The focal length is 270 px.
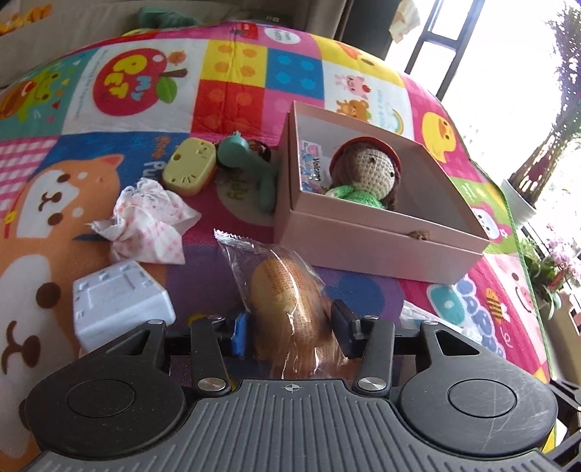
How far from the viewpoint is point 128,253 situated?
0.159 m

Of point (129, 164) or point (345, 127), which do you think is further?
point (345, 127)

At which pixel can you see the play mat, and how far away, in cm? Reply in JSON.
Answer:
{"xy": [73, 203], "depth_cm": 18.8}

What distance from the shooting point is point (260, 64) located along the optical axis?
14.19 inches

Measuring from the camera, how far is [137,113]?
0.295 metres

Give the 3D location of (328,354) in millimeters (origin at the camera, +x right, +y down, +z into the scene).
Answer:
(17, 53, 117)

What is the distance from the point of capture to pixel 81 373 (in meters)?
0.052

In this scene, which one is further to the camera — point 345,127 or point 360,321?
point 345,127

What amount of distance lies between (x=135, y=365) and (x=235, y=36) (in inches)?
19.18

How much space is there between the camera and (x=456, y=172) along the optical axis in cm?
48.0

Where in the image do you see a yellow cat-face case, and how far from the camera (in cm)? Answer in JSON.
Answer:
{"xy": [191, 167], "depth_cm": 22.7}

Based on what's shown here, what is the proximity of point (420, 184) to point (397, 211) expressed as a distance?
5.0 cm

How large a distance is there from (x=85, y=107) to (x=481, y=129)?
2637 millimetres

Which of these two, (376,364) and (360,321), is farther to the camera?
(360,321)

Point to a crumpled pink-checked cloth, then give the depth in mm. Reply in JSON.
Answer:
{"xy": [149, 222], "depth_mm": 161}

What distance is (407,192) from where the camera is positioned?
34.3cm

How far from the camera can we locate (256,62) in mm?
358

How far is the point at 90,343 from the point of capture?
0.103 meters

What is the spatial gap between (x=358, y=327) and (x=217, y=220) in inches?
6.42

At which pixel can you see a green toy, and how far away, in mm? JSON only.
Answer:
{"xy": [254, 163], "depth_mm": 256}

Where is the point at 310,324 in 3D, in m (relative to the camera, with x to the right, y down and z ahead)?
(0.009, 0.038, 0.118)

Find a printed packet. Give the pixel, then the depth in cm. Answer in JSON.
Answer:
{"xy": [312, 167], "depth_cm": 28.3}
